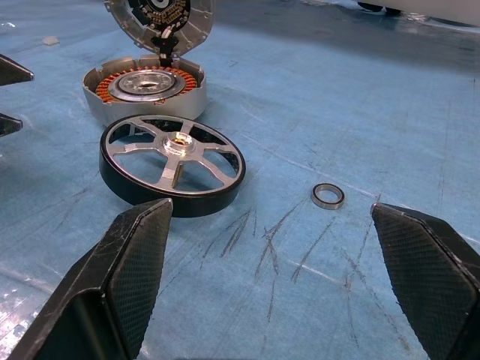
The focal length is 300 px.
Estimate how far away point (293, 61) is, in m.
0.35
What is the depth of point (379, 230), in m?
0.10
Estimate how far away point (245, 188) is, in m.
0.19
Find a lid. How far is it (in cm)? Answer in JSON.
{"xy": [162, 26], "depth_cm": 25.3}
